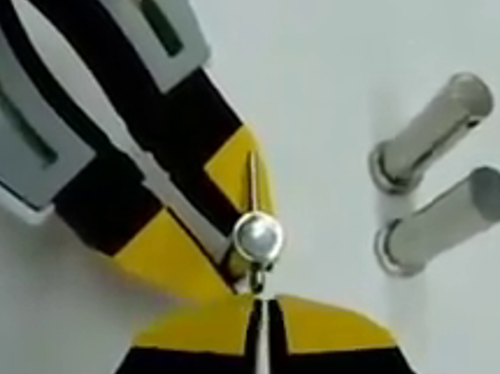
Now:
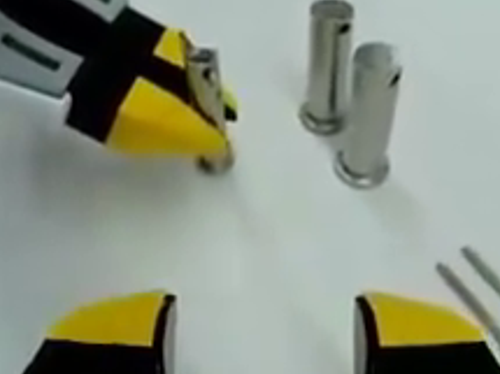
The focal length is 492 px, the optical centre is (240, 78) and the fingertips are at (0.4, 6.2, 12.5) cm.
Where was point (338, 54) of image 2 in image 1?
[451, 136]
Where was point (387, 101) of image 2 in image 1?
[468, 229]
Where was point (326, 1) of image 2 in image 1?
[469, 80]
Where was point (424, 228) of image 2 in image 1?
[425, 340]
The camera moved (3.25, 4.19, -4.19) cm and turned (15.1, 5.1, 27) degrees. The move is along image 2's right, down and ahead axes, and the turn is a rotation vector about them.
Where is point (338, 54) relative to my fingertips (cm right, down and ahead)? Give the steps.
Match in image 1: (451, 136)
Lens distortion: significant, but it mostly cancels in the depth
Corrected for the turn = (451, 136) rotated by (-15.1, -5.1, -27) degrees = (443, 169)
Shift in y = 169 - 54 = 115 px
Pixels from centre = 169 - 78 = 91 px
Depth = (focal length · move down - pixels from centre · move ahead) / shift = (492 · 4.19 - 91 · (-4.19)) / 115 = (2061.48 - (-381.29)) / 115 = 2442.77 / 115 = 21.2 cm
Right of the camera = (x - centre x) · depth / focal length = (338 - 240) · 21.2 / 492 = 4.2 cm
Down from the camera = (y - centre y) · depth / focal length = (54 - 78) · 21.2 / 492 = -1.0 cm
Offset = (right, down, depth) - fingertips = (4.2, -1.0, 21.2) - (0.4, 6.2, 12.5) = (3.8, -7.2, 8.7) cm
Between the fingers? no
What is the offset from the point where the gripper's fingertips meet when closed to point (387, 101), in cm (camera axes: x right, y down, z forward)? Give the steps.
Match in image 1: (468, 229)
Lens distortion: significant, but it mostly cancels in the depth
Corrected for the turn = (468, 229) rotated by (-15.1, -5.1, -27) degrees = (511, 248)
Shift in y = 248 - 101 = 147 px
Pixels from centre = 248 - 78 = 170 px
Depth = (focal length · move down - pixels from centre · move ahead) / shift = (492 · 4.19 - 170 · (-4.19)) / 147 = (2061.48 - (-712.3)) / 147 = 2773.78 / 147 = 18.9 cm
Right of the camera ≈ 5.8 cm
Down from the camera ≈ 0.9 cm
Offset = (right, down, depth) - fingertips = (5.8, 0.9, 18.9) - (0.4, 6.2, 12.5) = (5.4, -5.3, 6.4) cm
Between the fingers? no
